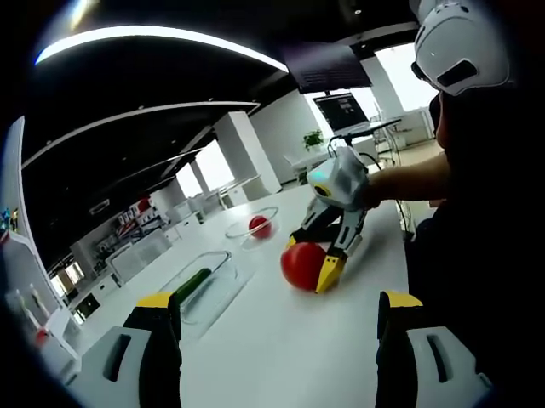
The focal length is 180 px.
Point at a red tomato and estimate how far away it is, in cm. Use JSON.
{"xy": [301, 261], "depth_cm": 23.9}
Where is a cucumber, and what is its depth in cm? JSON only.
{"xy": [190, 286], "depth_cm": 33.6}
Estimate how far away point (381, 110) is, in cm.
343.1
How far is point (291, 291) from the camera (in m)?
0.26
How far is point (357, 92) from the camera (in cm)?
349.1
